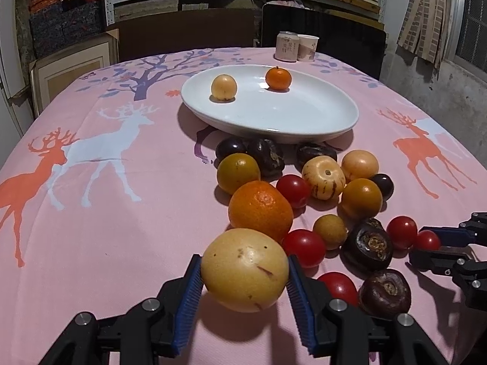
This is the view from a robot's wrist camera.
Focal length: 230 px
Q: If this photo were flipped vertically, which side would the cloth @ (98, 228) be on, right or left?
A: left
Q: Suppose a robot must pull the cloth @ (98, 228), not push it, so it lines up with the image centre. Which side of the cloth @ (98, 228) should the gripper hold, left or right?
A: right
